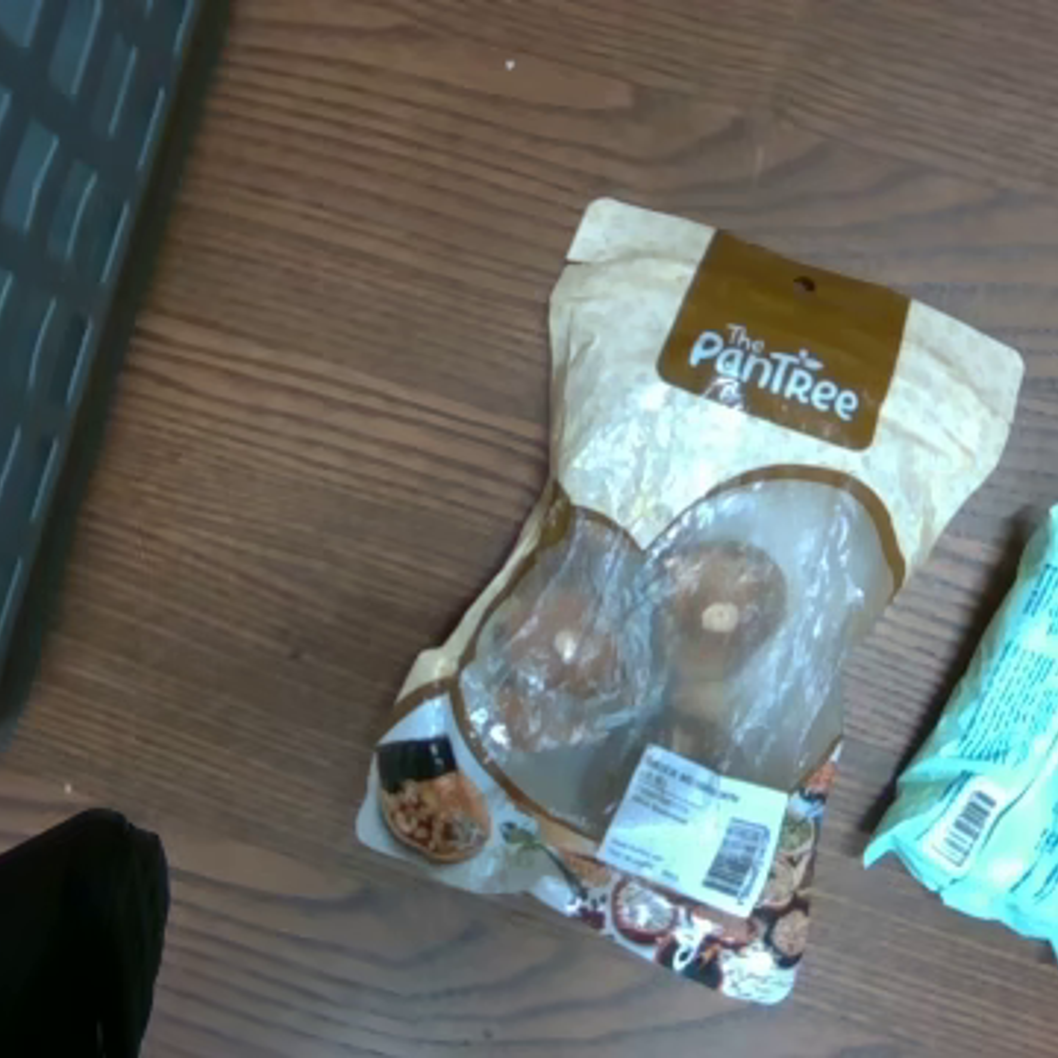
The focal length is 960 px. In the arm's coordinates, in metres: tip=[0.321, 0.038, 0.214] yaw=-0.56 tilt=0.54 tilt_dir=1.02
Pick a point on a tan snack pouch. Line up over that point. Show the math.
Tan snack pouch: pixel (609, 747)
Where the gripper would land: (605, 697)
Error right in the picture ≈ 0.002 m
Error up in the picture ≈ -0.015 m
Picture right, in the arm's axes = (cos(yaw), sin(yaw)) = (cos(-0.56), sin(-0.56)) = (0.847, -0.531)
Picture up, in the arm's axes = (-sin(yaw), cos(yaw)) = (0.531, 0.847)
Move = error right * picture right + error up * picture up = 0.002 * (0.847, -0.531) + (-0.015) * (0.531, 0.847) = (-0.006, -0.014) m
Target = tip + move = (0.321, 0.038) + (-0.006, -0.014) = (0.315, 0.024) m
Distance to move = sqrt((-0.006)^2 + (-0.014)^2) = 0.015 m
Already lined up (within 0.02 m)? 0.015 < 0.02, so yes
